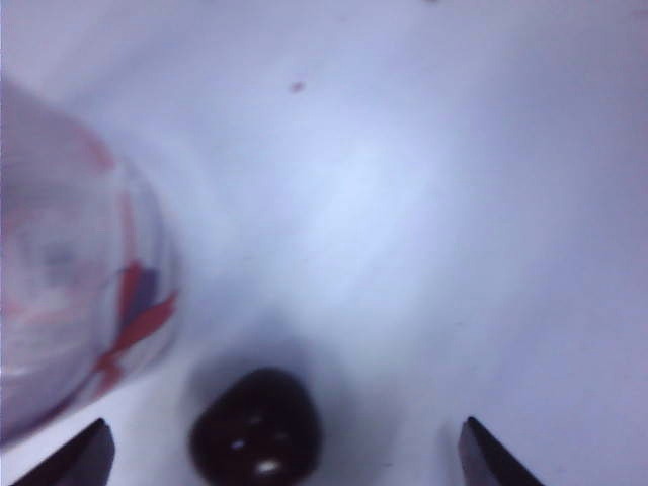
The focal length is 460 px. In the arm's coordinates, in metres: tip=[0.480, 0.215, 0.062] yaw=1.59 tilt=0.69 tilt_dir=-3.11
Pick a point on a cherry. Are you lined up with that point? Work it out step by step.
Cherry: pixel (255, 426)
Spot straight below the gripper: (290, 412)
Gap right in the picture ≈ -0.007 m
Gap up in the picture ≈ -0.003 m
Picture right, in the arm's axes = (cos(yaw), sin(yaw)) = (cos(1.59), sin(1.59)) = (-0.019, 1.000)
Picture up, in the arm's axes = (-sin(yaw), cos(yaw)) = (-1.000, -0.019)
Move = gap right × picture right + gap up × picture up = -0.007 × (-0.019, 1.000) + (-0.003) × (-1.000, -0.019) = (0.003, -0.007) m
Goal = tip + move = (0.480, 0.215) + (0.003, -0.007) = (0.483, 0.208) m
Distance to move = √(0.003² + (-0.007)²) = 0.008 m
Lined up (within 0.02 m)? 0.008 < 0.02, so yes
